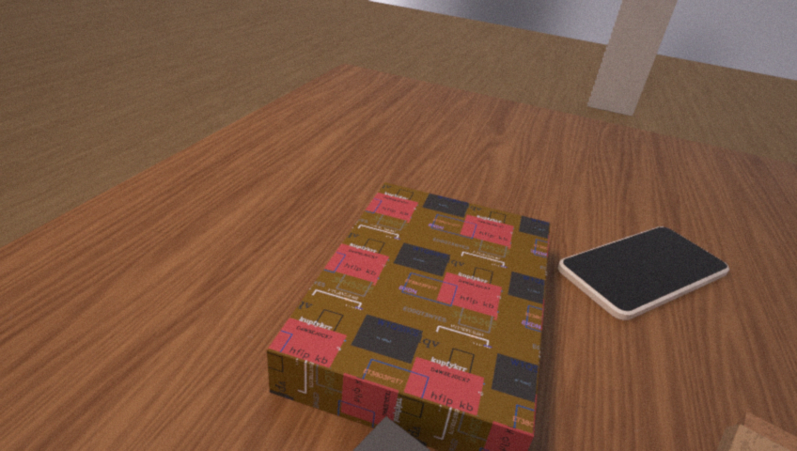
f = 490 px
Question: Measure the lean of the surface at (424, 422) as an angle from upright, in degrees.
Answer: Approx. 0°

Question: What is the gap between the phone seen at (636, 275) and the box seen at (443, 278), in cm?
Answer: Approx. 1.6 cm

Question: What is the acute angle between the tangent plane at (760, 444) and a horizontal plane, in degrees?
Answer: Approx. 36°

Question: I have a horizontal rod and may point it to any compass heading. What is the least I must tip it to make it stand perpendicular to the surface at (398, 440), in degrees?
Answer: Approx. 90°

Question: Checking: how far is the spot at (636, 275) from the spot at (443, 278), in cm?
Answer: Approx. 17.3 cm

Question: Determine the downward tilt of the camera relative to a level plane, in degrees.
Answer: Approx. 34°

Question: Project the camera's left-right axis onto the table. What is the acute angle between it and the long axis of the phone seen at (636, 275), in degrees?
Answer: Approx. 30°

